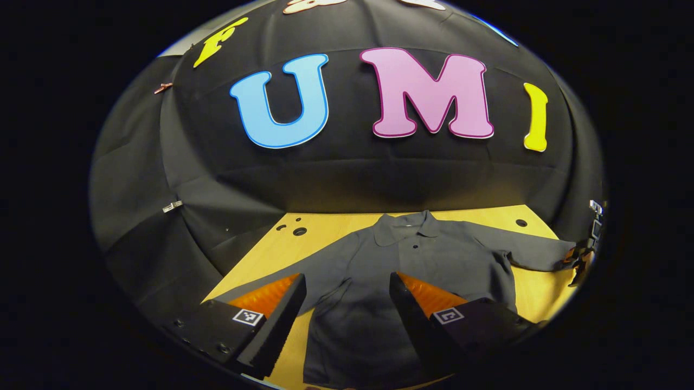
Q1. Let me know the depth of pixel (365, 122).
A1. That's 41.4 centimeters.

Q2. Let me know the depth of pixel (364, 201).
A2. That's 59.0 centimeters.

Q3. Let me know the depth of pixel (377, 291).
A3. That's 32.2 centimeters.

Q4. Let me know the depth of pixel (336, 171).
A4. That's 53.1 centimeters.

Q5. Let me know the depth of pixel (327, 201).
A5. That's 61.4 centimeters.

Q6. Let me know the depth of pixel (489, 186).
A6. That's 45.4 centimeters.

